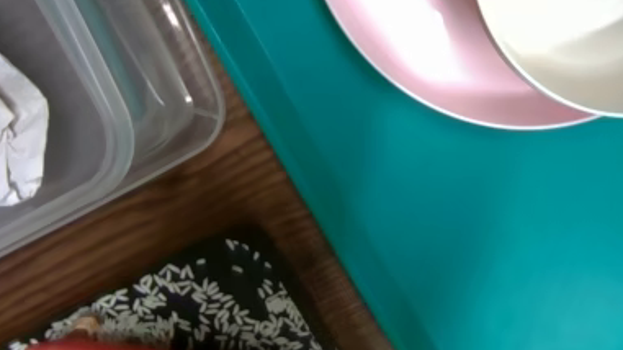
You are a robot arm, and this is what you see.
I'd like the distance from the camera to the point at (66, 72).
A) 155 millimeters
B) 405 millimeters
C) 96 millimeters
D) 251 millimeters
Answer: D
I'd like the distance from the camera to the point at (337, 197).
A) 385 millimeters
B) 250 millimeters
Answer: B
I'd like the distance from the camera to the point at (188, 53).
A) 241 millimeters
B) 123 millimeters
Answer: A
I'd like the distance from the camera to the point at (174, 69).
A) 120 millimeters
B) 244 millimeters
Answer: B
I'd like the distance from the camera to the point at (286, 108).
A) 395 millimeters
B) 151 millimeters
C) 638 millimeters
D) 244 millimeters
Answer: D
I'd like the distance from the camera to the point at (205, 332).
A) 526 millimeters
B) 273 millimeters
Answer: B
